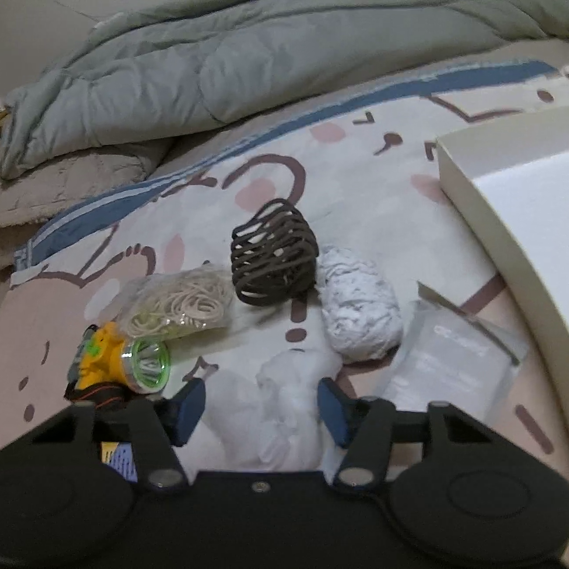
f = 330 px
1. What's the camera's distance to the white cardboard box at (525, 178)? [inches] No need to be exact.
8
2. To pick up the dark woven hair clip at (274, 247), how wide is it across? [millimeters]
61
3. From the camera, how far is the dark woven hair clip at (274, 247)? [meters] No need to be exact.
0.22
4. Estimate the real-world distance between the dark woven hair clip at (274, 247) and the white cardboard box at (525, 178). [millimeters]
223
